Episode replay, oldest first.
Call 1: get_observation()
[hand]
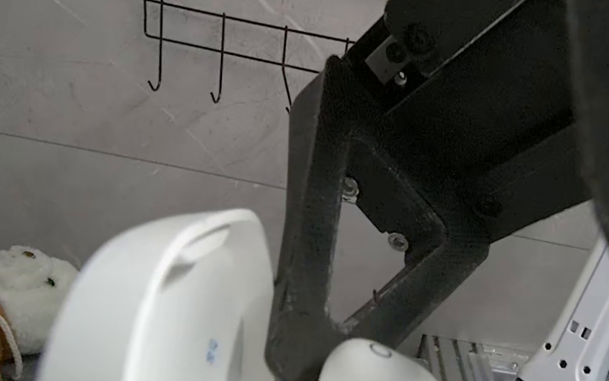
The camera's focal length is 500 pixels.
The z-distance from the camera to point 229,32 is 25 inches.
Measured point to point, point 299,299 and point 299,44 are 23 inches apart.
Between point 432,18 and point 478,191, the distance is 2 inches.
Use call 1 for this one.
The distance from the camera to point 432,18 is 5 inches.
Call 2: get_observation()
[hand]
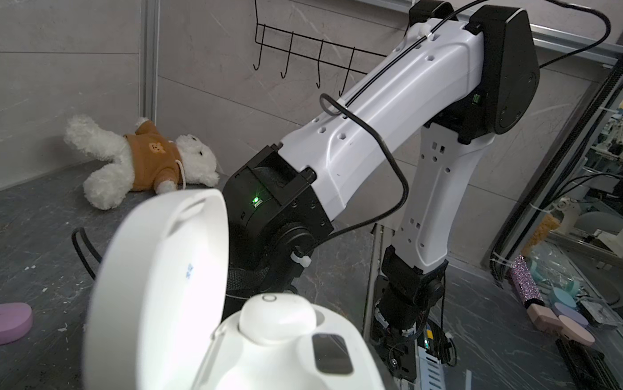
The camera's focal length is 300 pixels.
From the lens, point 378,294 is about 23 inches away.
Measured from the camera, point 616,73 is 22 inches away.
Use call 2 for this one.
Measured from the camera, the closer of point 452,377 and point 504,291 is point 452,377.
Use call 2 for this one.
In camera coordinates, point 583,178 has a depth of 25 inches.
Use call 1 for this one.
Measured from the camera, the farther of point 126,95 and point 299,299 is point 126,95.
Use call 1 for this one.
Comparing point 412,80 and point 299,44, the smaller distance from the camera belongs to point 412,80.
